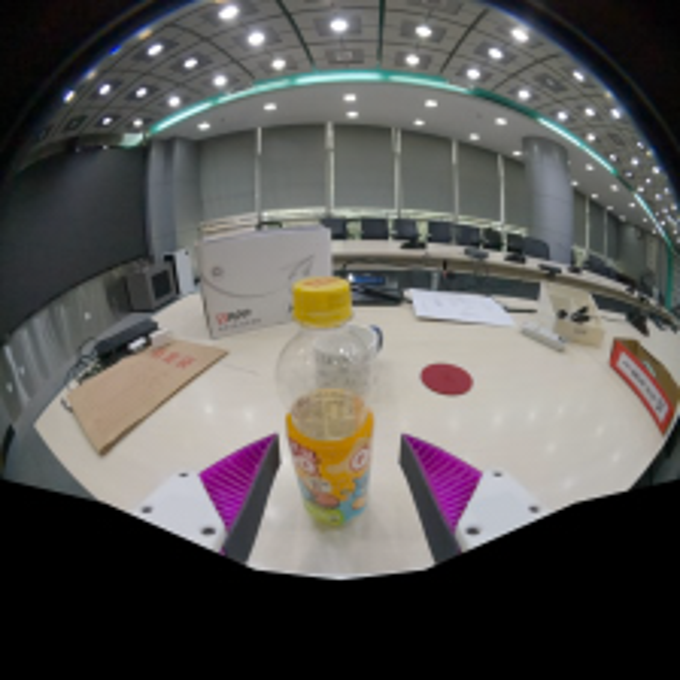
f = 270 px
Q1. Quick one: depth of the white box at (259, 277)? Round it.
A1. around 56 cm

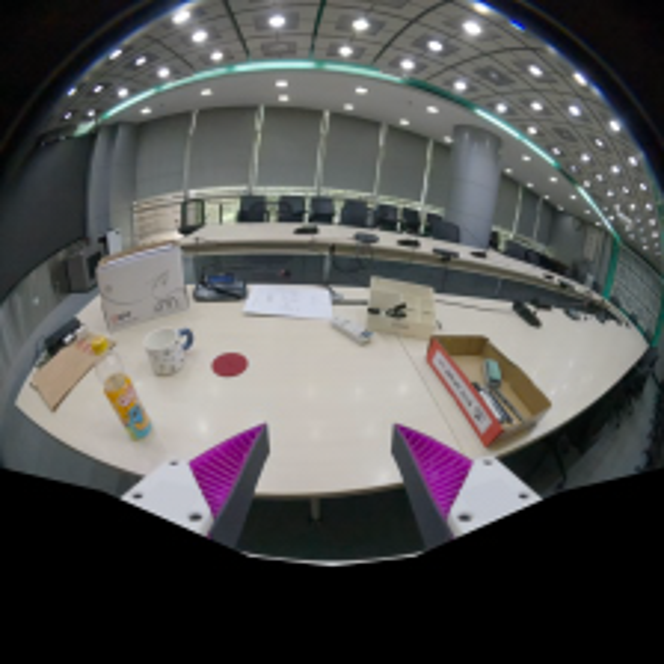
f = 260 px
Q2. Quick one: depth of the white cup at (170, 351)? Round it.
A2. around 50 cm

